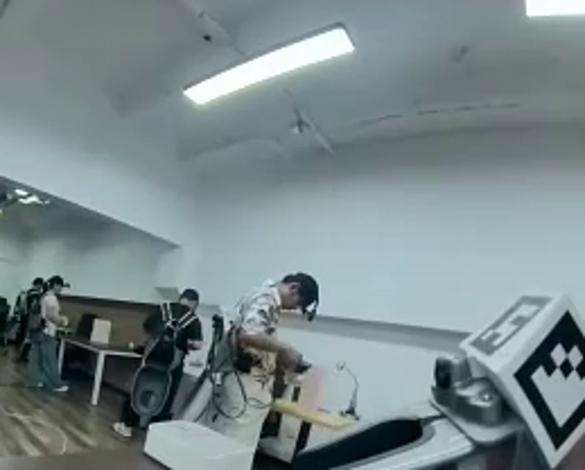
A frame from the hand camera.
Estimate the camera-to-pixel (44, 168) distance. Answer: 2.60 m
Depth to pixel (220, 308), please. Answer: 3.72 m
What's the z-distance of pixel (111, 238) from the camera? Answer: 4.87 m
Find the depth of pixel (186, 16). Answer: 2.63 m
